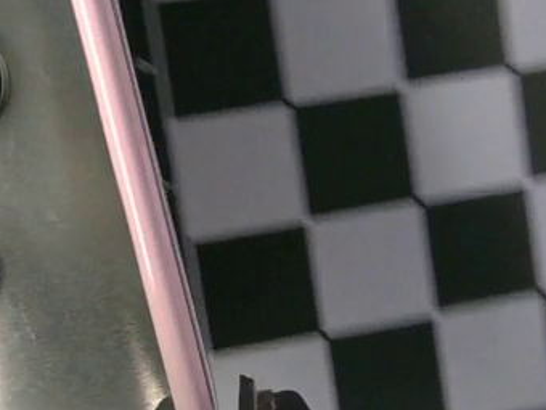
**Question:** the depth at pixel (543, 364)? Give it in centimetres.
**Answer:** around 20.1 cm

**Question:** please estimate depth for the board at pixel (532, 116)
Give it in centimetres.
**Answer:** around 19.6 cm

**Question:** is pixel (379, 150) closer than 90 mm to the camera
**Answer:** no

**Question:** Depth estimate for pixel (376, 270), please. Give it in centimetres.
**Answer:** around 19.1 cm

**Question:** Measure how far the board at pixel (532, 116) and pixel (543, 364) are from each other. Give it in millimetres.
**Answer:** around 70 mm

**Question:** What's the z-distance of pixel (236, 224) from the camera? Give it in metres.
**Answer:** around 0.184 m

